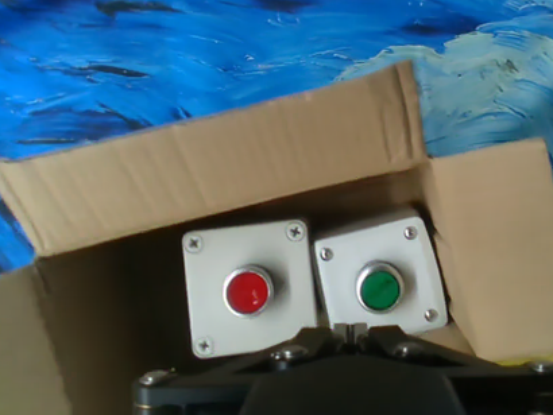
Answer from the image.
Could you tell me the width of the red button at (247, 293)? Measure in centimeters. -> 2.5 cm
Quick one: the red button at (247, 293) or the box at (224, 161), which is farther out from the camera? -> The red button
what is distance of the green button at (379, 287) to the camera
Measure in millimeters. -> 359 mm
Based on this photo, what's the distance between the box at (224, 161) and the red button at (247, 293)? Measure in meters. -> 0.094 m
